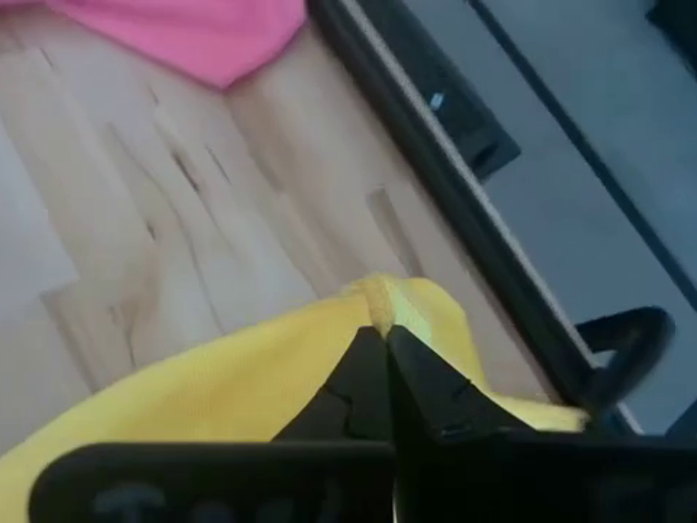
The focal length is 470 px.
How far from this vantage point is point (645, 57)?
201.7cm

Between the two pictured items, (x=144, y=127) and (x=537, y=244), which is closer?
(x=144, y=127)

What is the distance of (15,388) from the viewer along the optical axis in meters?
0.219

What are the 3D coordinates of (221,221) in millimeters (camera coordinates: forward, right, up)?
(283, -77, 24)

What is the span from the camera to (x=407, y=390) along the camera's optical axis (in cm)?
7.6

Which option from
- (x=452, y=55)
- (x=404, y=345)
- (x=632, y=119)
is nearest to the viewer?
(x=404, y=345)

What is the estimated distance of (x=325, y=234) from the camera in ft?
0.996

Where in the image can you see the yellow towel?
[376,299]

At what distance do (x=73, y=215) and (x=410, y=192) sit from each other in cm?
21.5

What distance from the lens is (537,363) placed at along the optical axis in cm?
32.2

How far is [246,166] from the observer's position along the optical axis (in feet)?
0.989

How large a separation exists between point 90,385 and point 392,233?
201mm

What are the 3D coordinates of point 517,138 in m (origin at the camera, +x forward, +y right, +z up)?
(1.597, 0.563, 0.410)

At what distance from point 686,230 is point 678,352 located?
0.480 metres

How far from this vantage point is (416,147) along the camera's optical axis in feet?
1.104

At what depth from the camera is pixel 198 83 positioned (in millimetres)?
311

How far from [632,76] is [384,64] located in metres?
2.034

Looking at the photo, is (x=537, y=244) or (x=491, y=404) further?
(x=537, y=244)
